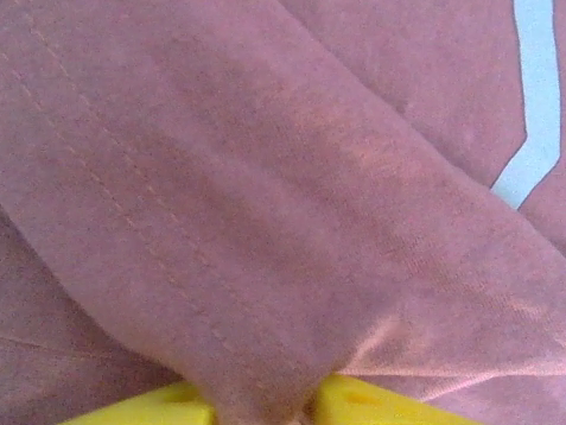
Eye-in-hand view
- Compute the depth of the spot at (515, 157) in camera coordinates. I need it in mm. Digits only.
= 116
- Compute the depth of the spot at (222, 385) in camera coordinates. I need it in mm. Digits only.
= 85
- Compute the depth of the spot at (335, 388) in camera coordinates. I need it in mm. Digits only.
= 81
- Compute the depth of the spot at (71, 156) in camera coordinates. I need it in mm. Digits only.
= 80
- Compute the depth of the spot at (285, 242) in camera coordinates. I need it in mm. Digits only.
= 93
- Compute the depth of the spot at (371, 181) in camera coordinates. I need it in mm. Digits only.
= 96
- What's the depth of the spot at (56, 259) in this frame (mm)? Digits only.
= 80
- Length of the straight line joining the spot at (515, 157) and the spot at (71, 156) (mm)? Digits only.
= 100
